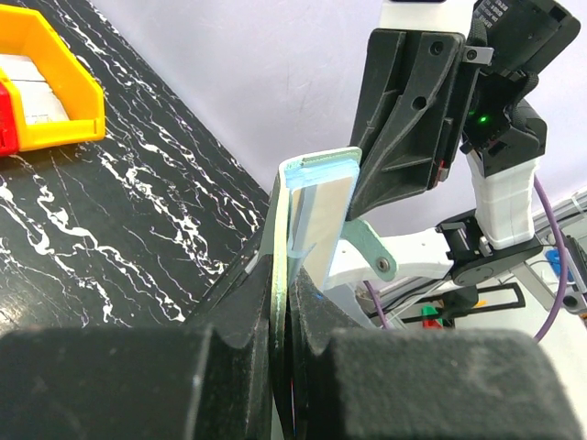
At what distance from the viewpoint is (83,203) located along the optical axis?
466mm

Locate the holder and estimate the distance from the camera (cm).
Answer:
[316,211], 18.1 cm

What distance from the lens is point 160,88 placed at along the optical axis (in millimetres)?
720

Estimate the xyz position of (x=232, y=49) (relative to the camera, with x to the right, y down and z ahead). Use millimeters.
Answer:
(-106, -340, 698)

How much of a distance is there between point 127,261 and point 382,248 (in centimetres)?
36.3

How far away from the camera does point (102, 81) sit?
2.018 feet

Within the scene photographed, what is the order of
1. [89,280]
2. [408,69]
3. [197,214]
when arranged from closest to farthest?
1. [408,69]
2. [89,280]
3. [197,214]

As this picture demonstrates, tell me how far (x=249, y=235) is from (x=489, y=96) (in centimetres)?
45.9

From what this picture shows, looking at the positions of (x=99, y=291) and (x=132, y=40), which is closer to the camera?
(x=99, y=291)

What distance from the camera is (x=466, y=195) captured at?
697 mm

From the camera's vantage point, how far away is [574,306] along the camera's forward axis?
55.5 centimetres

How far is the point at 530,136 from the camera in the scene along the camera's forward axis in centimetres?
31.3

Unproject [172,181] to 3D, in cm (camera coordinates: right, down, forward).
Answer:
(-19.1, -6.9, 60.3)

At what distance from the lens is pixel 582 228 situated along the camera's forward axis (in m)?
0.611

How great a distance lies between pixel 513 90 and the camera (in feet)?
0.962

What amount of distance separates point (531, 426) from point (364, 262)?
486 millimetres

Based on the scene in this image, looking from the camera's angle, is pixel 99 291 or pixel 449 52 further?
pixel 99 291

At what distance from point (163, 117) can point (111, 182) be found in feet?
0.716
